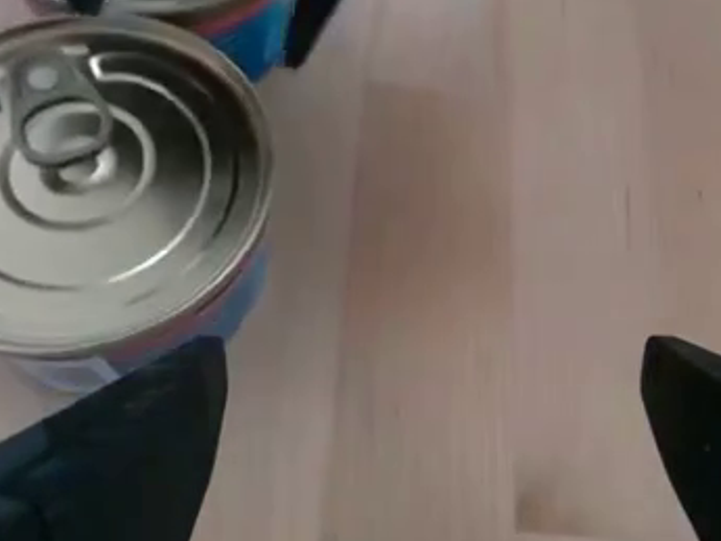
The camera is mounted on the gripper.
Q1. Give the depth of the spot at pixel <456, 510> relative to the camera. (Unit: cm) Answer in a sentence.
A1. The spot at pixel <456, 510> lies at roughly 16.7cm from the camera.

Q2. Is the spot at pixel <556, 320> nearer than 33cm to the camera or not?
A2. yes

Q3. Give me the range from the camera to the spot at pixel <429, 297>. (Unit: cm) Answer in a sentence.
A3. Relative to the camera, the spot at pixel <429, 297> sits at a depth of 19.0cm.

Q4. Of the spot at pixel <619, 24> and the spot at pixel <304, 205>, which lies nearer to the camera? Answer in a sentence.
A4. In the depth comparison of the spot at pixel <619, 24> and the spot at pixel <304, 205>, the closer one is the spot at pixel <304, 205>.

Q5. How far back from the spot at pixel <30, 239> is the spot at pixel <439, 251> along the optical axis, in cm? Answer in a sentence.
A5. The front-to-back separation from the spot at pixel <30, 239> back to the spot at pixel <439, 251> is 5.8cm.

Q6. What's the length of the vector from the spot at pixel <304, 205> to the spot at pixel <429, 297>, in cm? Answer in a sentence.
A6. The spot at pixel <304, 205> and the spot at pixel <429, 297> are 4.5cm apart.

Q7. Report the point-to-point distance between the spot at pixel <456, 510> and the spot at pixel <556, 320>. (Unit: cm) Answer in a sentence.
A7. Measured point to point, the spot at pixel <456, 510> and the spot at pixel <556, 320> are 5.9cm apart.

